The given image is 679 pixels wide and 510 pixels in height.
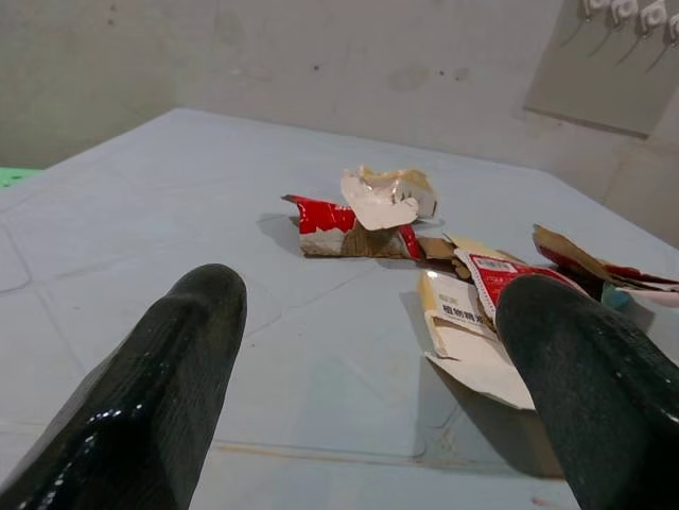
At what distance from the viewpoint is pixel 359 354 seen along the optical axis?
9.90 inches

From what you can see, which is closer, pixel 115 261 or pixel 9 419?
pixel 9 419

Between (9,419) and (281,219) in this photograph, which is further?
(281,219)

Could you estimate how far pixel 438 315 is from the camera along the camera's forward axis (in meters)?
0.285

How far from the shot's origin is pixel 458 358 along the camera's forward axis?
26.1cm

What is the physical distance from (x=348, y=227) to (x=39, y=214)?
24.4 centimetres

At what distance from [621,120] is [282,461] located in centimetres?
102.6

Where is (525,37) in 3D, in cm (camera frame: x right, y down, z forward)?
(35.6, -43.0, 85.5)

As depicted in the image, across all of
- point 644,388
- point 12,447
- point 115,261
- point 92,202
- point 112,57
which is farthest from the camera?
point 112,57

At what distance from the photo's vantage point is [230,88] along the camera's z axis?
0.863 metres

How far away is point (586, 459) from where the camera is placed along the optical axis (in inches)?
2.85

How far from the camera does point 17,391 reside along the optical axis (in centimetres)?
18.5

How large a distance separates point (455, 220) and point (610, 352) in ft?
1.507

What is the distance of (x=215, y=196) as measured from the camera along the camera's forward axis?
1.435 feet

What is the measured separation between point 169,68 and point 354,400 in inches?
33.40

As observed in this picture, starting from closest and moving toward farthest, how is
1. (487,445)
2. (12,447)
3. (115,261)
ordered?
1. (12,447)
2. (487,445)
3. (115,261)

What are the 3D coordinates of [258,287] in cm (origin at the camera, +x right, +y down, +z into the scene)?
(-6.0, 2.3, 29.5)

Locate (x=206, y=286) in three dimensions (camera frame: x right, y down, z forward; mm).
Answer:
(-29, 7, 88)

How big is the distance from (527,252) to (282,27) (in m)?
0.658

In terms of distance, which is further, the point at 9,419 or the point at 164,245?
the point at 164,245

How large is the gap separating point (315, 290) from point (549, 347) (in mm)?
231

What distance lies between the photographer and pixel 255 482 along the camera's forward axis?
16.8cm

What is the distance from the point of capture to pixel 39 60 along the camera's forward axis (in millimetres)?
838
